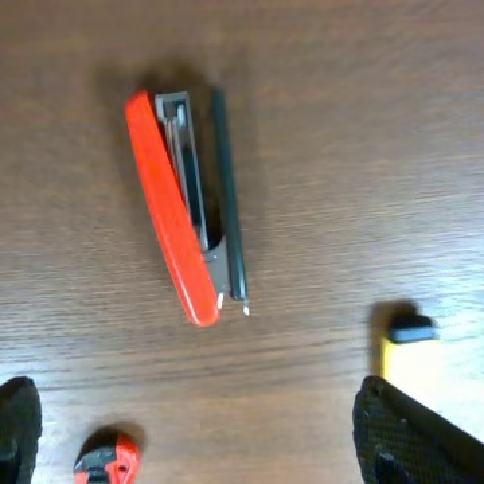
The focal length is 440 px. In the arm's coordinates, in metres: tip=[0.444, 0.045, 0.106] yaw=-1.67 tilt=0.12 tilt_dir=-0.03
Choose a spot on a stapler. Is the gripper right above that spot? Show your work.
Stapler: at (192, 209)
Where the gripper would land: (200, 246)
Error right in the picture ≈ -0.004 m
Error up in the picture ≈ 0.016 m
Picture right, in the arm's axes = (cos(yaw), sin(yaw)) = (cos(-1.67), sin(-1.67)) = (-0.099, -0.995)
Picture up, in the arm's axes = (-sin(yaw), cos(yaw)) = (0.995, -0.099)
Move = error right × picture right + error up × picture up = -0.004 × (-0.099, -0.995) + 0.016 × (0.995, -0.099) = (0.016, 0.002) m
New position = tip + move = (0.444, 0.045) + (0.016, 0.002) = (0.460, 0.047) m
Length of the move = √(0.016² + 0.002²) = 0.016 m
Lined up (within 0.02 m)? 0.016 < 0.02, so yes
